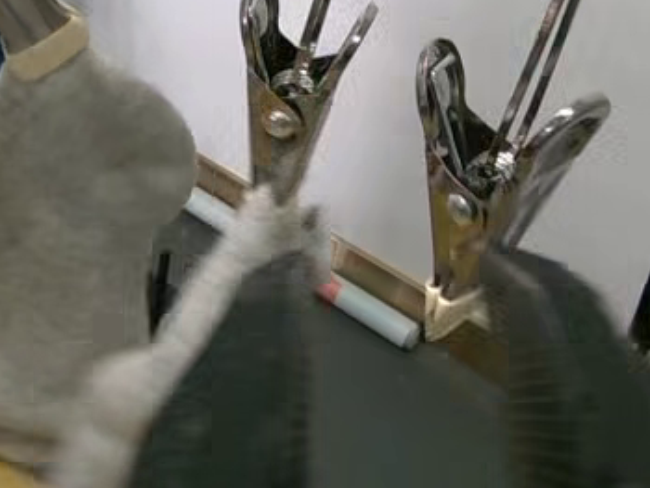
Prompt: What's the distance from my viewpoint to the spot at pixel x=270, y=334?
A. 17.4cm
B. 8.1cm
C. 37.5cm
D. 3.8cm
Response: B

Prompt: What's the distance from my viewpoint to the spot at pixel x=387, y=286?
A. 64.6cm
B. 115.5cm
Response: B

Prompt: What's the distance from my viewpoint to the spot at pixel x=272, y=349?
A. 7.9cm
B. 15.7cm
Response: A

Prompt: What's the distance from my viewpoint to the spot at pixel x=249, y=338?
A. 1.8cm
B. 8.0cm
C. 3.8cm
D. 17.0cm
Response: B

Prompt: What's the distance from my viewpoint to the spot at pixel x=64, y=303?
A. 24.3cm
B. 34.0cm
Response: A

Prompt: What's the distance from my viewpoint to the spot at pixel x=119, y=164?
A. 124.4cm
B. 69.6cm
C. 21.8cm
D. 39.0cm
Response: C

